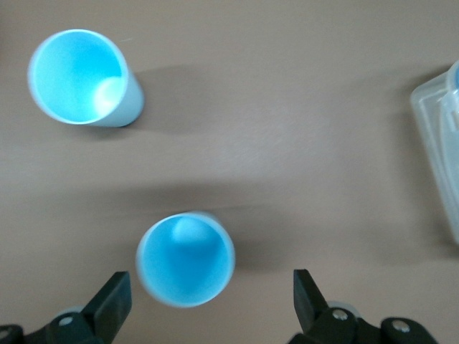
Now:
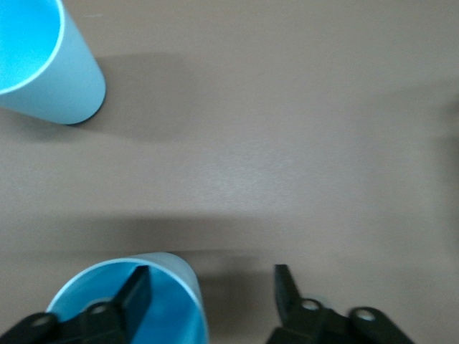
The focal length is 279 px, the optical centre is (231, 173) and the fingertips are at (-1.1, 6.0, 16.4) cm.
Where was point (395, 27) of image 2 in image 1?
[360, 27]
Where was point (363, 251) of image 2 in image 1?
[335, 202]
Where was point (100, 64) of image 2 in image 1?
[137, 78]
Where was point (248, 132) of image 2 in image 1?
[249, 121]
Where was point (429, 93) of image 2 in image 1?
[387, 79]
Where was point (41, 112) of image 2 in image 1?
[108, 123]
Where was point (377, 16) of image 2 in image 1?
[345, 19]
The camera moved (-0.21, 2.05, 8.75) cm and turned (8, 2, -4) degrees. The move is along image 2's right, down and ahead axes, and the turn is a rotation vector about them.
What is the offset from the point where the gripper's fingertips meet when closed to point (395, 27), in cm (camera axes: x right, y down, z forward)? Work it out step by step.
In image 1: (360, 27)
Lens distortion: small
Corrected for the turn = (360, 27) rotated by (-8, -2, 4) degrees = (349, 83)
Parallax in y = 83 − 27 = 56 px
Pixels from centre = 83 − 173 = -90 px
Depth = (focal length × move down − pixels from centre × move ahead) / parallax = (279 × 2.05 − (-90) × 8.75) / 56 = (571.95 − (-787.5)) / 56 = 1359.45 / 56 = 24.3 cm
Right of the camera ≈ 14.5 cm
Down from the camera ≈ -12.9 cm
Offset = (right, down, depth) − fingertips = (14.5, -12.9, 24.3) − (-1.1, 6.0, 16.4) = (15.6, -18.9, 7.9) cm
Between the fingers? no
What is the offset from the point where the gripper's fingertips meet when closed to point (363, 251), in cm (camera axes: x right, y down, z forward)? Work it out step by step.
In image 1: (335, 202)
Lens distortion: small
Corrected for the turn = (335, 202) rotated by (-8, -2, 4) degrees = (323, 249)
Parallax in x = 323 − 363 = -40 px
Pixels from centre = 323 − 231 = 92 px
Depth = (focal length × move right − pixels from centre × move ahead) / parallax = (279 × (-0.21) − 92 × 8.75) / (-40) = (-58.59 − 805) / (-40) = -863.59 / (-40) = 21.6 cm
Right of the camera = (x − centre x) × depth / focal length = (363 − 231) × 21.6 / 279 = 10.2 cm
Down from the camera = (y − centre y) × depth / focal length = (251 − 173) × 21.6 / 279 = 6.0 cm
Offset = (right, down, depth) − fingertips = (10.2, 6.0, 21.6) − (-1.1, 6.0, 16.4) = (11.3, 0.0, 5.2) cm
Between the fingers? no
